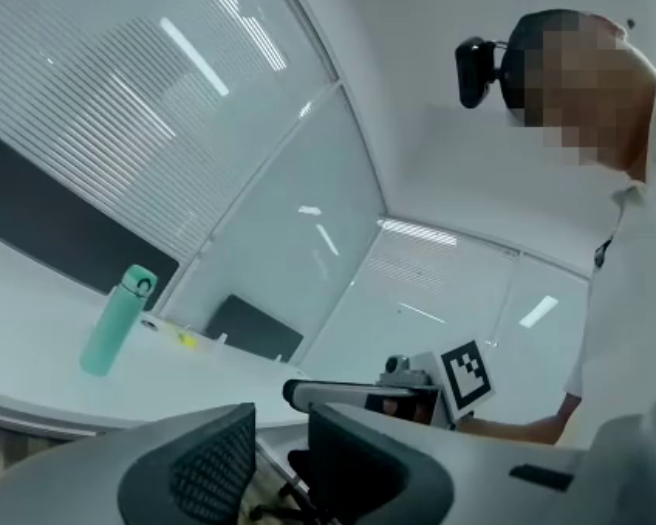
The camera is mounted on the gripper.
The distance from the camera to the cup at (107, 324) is 29.0cm.
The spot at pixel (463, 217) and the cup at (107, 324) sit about 227.1cm from each other.
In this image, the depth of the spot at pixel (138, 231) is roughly 66.6cm.
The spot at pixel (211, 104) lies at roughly 76.6cm from the camera.
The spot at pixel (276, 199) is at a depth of 115.6cm.
